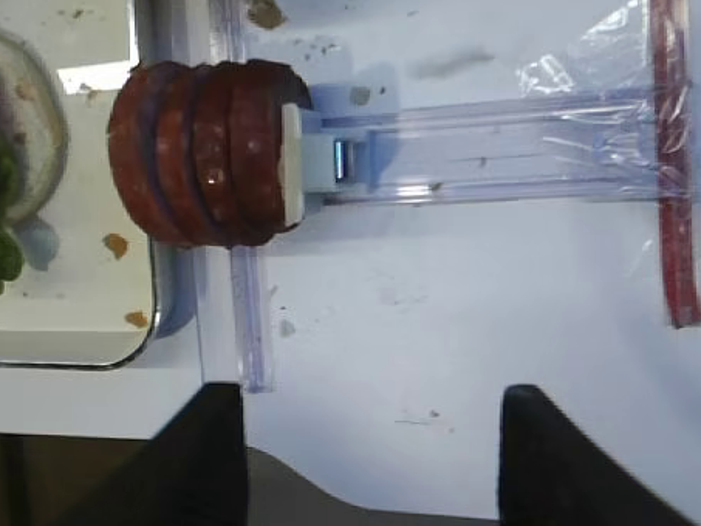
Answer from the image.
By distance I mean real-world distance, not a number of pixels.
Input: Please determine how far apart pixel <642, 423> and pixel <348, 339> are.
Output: ~11.3 centimetres
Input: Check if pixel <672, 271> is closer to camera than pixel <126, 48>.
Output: yes
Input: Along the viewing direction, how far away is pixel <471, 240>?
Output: ~28.1 centimetres
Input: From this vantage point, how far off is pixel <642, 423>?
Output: ~27.0 centimetres
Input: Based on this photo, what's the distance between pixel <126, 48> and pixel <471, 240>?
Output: ~16.4 centimetres
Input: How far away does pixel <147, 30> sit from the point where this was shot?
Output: ~29.7 centimetres
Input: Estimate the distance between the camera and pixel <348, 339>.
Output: ~30.2 centimetres
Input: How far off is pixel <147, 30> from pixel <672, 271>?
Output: ~21.6 centimetres
